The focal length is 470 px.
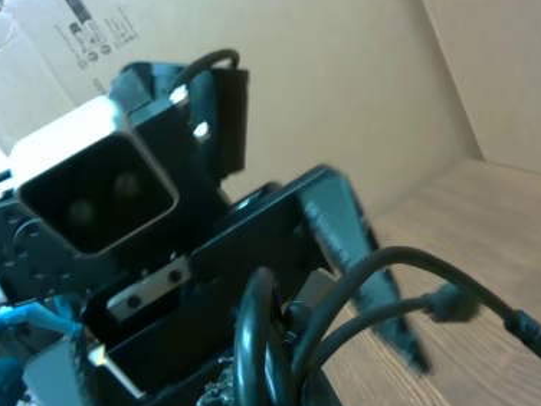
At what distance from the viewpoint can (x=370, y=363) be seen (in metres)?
0.608

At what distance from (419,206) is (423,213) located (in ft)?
0.118

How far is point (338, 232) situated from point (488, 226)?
64.6cm

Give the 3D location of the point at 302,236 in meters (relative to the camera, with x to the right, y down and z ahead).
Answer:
(0.014, 0.014, 0.195)

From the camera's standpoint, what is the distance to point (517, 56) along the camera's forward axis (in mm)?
680

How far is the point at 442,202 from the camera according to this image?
2.857 feet

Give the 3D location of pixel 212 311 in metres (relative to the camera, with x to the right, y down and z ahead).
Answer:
(-0.024, 0.046, 0.196)

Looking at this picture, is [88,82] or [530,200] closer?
[530,200]

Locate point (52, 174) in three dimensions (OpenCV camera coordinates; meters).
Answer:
(-0.066, -0.008, 0.145)

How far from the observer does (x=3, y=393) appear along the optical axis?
175.4cm

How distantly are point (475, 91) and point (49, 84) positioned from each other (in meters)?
0.811

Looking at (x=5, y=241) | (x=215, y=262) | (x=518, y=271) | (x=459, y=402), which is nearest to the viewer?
(x=215, y=262)

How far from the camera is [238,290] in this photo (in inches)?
7.73

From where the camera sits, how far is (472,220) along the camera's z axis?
0.763 meters

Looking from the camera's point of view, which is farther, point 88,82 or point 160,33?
point 88,82

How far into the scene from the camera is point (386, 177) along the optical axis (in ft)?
3.227

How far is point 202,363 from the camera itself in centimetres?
19.9

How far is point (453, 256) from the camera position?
70.5 cm

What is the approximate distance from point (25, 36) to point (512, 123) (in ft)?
2.971

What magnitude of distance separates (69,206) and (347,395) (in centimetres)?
52.1

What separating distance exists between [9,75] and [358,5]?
2.265 feet

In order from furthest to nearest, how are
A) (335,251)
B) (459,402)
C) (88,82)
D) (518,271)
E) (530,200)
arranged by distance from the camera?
(88,82) > (530,200) > (518,271) > (459,402) > (335,251)

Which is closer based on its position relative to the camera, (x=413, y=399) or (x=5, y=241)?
(x=5, y=241)
